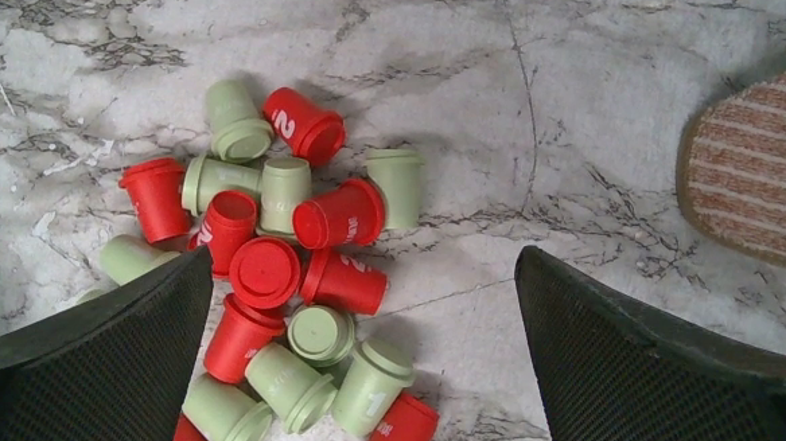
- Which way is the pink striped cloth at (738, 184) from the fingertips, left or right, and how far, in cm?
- Just about 20.7 centimetres to the right.
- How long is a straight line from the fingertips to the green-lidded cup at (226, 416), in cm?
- 16.5 centimetres away.
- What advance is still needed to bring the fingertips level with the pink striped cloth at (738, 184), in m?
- 0.109 metres more.
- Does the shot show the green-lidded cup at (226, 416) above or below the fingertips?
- The green-lidded cup at (226, 416) appears below the fingertips in the shot.
